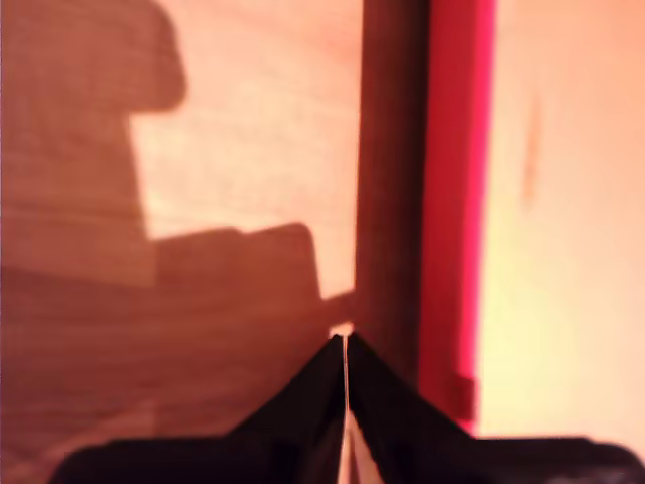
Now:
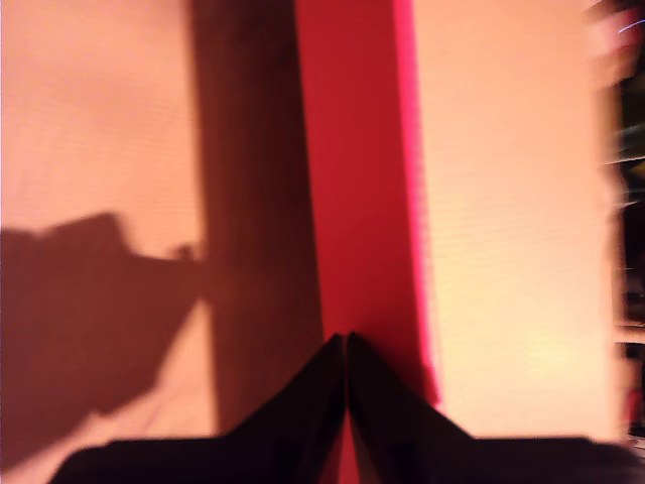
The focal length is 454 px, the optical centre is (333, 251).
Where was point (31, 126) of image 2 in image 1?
[319, 20]
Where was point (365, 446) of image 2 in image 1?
on the gripper
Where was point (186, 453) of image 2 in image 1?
on the gripper
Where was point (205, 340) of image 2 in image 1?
hidden
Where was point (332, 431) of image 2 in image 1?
on the gripper
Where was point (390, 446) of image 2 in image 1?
on the gripper
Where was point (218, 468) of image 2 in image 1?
on the gripper
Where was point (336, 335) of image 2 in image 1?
on the gripper
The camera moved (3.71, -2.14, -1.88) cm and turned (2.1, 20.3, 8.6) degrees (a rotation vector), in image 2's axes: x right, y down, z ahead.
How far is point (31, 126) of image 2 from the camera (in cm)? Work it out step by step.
Same point in image 1: (319, 20)
Lens distortion: small
With the camera's turn undone = (319, 20) rotated by (-2.1, -20.3, -8.6) degrees = (114, 38)
Shift in y = 38 - 126 = -88 px
Pixels from centre = 38 - 251 = -213 px
Depth = (focal length × move down - pixels from centre × move ahead) / shift = (454 × (-2.14) - (-213) × (-1.88)) / (-88) = (-971.56 - 400.44) / (-88) = -1372 / (-88) = 15.6 cm
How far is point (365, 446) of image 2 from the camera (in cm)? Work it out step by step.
Same point in image 1: it moves with the camera, so can't triangulate
Estimated depth ≈ 9.8 cm
